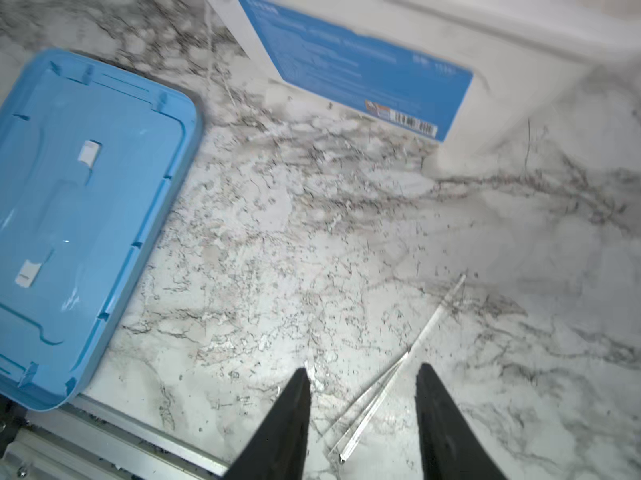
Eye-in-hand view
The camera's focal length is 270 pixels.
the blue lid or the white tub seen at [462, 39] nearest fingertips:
the white tub
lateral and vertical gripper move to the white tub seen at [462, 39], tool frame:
right by 6.1 cm, up by 11.0 cm
